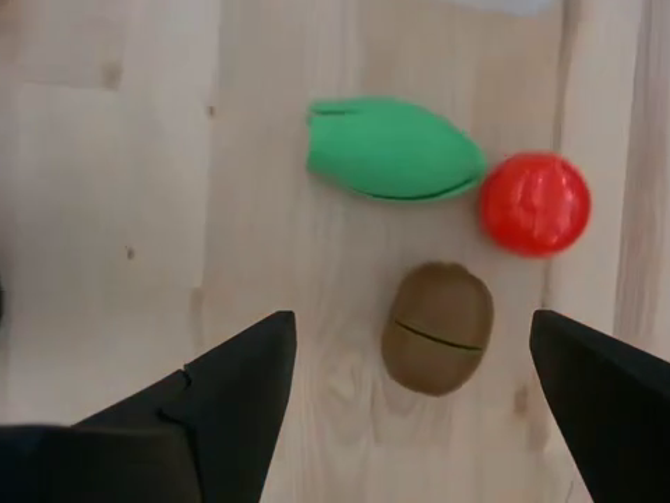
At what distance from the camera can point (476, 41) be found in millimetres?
245

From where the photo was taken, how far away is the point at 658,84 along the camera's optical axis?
24.9cm

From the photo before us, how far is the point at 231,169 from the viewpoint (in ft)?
0.799

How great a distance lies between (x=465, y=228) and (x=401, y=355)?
8.3 centimetres

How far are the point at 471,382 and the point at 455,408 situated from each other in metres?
0.018

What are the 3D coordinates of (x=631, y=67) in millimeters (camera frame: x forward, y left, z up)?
(248, -174, 108)

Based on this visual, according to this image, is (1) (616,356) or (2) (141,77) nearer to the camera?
(1) (616,356)

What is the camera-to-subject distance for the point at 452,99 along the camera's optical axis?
0.246 m

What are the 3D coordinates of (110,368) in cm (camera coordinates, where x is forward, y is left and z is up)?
(24.5, 11.6, -6.1)

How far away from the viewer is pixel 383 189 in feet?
0.702

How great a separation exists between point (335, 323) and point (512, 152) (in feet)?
0.453

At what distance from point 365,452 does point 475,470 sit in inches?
2.60

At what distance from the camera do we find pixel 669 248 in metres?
0.253

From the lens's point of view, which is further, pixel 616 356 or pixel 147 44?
pixel 147 44

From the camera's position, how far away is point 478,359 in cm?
21.1

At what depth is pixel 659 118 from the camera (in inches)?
9.84

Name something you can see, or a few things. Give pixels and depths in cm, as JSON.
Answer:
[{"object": "brown kiwi", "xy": [438, 326], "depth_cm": 20.7}]

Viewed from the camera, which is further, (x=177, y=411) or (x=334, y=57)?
(x=334, y=57)
